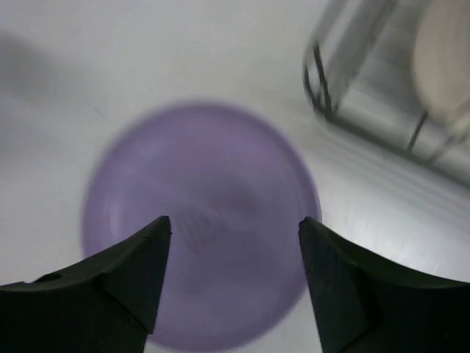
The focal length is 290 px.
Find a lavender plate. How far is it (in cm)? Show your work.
Pixel: (204, 165)
Edges: (132, 128), (280, 319)
Size in pixels = √((280 - 132)² + (319 - 128)²) = 242 px
True size ≈ 20.1 cm
Depth = focal length · true size / size in pixels = 290 · 20.1 / 242 = 24.1 cm
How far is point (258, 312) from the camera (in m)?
0.230
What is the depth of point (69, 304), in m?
0.058
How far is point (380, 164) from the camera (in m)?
0.228
